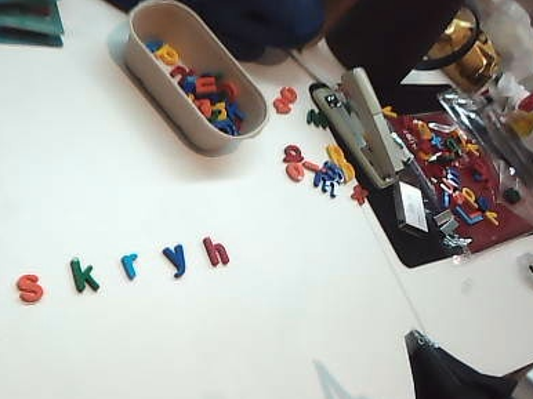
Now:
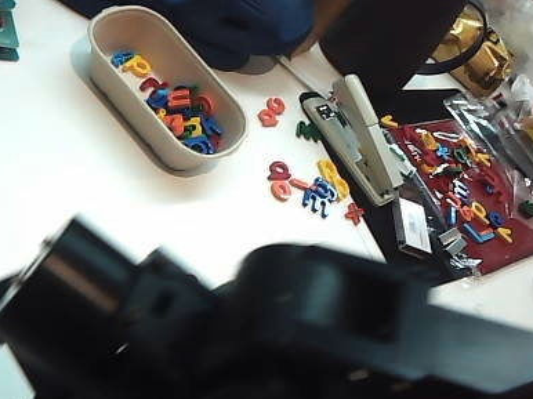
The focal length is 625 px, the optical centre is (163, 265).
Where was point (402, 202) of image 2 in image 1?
[402, 185]
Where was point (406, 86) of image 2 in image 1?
[404, 80]
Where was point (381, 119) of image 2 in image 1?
[383, 109]
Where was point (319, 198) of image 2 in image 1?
[328, 179]
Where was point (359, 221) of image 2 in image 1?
[364, 202]
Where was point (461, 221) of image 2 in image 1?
[454, 204]
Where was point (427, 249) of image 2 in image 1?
[424, 228]
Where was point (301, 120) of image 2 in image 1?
[311, 109]
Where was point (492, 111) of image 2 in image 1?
[480, 105]
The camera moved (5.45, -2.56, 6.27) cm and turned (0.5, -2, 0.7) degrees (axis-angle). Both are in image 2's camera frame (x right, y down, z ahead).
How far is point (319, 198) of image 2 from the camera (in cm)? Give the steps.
In image 1: (328, 179)
Lens distortion: small
With the camera's turn undone = (328, 179) rotated by (-0.5, 2, -0.7) degrees = (350, 182)
Parallax in x = 350 - 319 = 31 px
Pixels from centre = 350 - 163 = 187 px
Depth = (focal length · move right - pixels from centre · move ahead) / parallax = (625 · 5.45 - 187 · 6.27) / 31 = (3406.25 - 1172.49) / 31 = 2233.76 / 31 = 72.1 cm
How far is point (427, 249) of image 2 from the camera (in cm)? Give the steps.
In image 1: (424, 228)
Lens distortion: small
With the camera's turn undone = (424, 228) rotated by (-0.5, 2, -0.7) degrees = (449, 230)
Parallax in x = 449 - 427 = 22 px
Pixels from centre = 449 - 163 = 286 px
Depth = (focal length · move right - pixels from centre · move ahead) / parallax = (625 · 5.45 - 286 · 6.27) / 22 = (3406.25 - 1793.22) / 22 = 1613.03 / 22 = 73.3 cm
